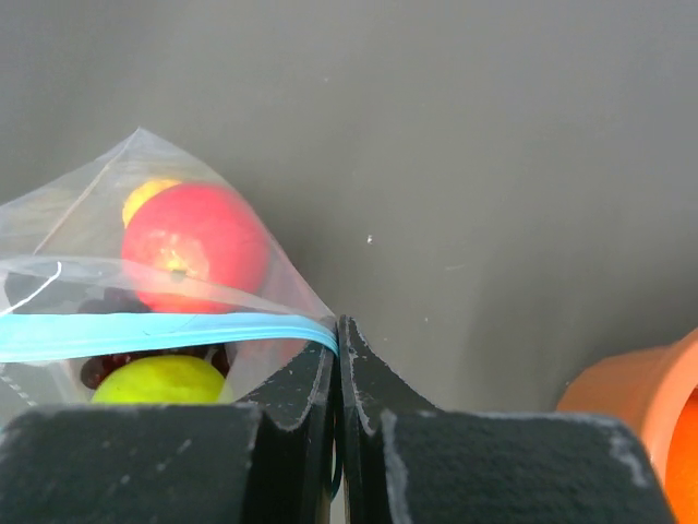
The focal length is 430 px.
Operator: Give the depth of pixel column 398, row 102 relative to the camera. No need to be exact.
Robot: Pixel column 398, row 102 is at a depth of 374mm.
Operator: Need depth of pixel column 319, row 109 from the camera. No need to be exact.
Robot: The camera sees pixel column 319, row 109 at a depth of 381mm.
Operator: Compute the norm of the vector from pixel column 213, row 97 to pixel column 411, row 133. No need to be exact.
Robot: The Euclidean distance from pixel column 213, row 97 to pixel column 411, row 133 measures 189mm.
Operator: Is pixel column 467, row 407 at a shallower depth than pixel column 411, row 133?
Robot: Yep.
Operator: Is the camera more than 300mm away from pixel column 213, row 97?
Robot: Yep.
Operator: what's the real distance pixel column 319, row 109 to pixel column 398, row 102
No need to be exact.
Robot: Going straight from pixel column 319, row 109 to pixel column 398, row 102 covers 71mm.
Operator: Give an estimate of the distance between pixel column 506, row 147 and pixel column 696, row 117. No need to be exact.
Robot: Measured in 3D, the distance from pixel column 506, row 147 to pixel column 696, row 117 is 150mm.
